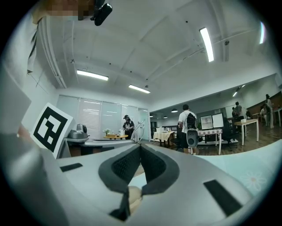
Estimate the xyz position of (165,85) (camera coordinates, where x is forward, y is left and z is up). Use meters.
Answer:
(4.024, -1.605, 1.753)

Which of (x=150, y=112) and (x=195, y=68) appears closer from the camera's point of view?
(x=195, y=68)

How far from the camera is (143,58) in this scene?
2369 millimetres

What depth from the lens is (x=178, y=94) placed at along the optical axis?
3.324 meters

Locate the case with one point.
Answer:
(132,195)

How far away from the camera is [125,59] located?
2.374 metres

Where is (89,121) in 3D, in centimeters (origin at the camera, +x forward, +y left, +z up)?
(261.9, 233.3, -42.8)

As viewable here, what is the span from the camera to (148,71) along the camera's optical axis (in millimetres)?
3138

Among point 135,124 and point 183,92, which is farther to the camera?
point 135,124

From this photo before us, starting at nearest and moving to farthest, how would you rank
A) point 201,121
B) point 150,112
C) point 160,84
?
point 201,121
point 160,84
point 150,112

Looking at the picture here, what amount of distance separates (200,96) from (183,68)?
1.651 metres

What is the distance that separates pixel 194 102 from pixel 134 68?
203.77 inches

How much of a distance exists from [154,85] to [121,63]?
2.449 metres

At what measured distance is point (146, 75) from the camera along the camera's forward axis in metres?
3.387

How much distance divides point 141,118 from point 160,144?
2.123 meters

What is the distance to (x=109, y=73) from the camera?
9.417ft

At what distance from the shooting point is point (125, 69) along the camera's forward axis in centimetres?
291.9

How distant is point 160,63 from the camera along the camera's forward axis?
8.385ft
